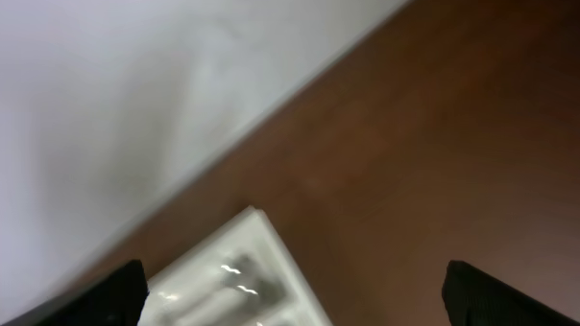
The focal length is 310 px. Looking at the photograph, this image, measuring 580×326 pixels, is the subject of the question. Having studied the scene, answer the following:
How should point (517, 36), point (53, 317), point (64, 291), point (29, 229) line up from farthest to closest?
point (64, 291), point (29, 229), point (517, 36), point (53, 317)

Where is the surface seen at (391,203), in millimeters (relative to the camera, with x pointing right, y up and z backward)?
(125, -50, -383)

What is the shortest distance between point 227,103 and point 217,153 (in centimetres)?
10.2

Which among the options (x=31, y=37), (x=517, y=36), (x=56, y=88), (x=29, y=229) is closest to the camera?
(x=31, y=37)

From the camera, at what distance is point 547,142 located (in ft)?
1.110

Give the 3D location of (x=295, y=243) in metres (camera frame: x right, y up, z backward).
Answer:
(0.007, -0.107, -0.417)

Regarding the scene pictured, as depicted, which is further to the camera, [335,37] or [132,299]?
[335,37]

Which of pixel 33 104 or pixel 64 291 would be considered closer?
pixel 33 104

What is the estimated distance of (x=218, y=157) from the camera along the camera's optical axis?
48.4 cm

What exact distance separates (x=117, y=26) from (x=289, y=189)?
0.272 meters

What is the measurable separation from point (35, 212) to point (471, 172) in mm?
528

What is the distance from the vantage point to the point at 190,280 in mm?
436

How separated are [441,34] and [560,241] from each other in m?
0.275

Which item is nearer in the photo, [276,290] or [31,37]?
[31,37]

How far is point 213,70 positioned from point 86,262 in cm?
41.8

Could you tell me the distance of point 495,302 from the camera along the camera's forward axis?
0.071 metres

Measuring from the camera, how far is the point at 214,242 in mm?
407

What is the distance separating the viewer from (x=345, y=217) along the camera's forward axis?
1.312 feet

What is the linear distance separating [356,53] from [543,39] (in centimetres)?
21.8

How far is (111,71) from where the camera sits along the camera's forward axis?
0.952 ft

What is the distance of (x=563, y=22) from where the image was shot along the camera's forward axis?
1.165ft

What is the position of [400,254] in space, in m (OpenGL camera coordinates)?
(0.132, -0.109, -0.369)

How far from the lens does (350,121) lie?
42.1cm
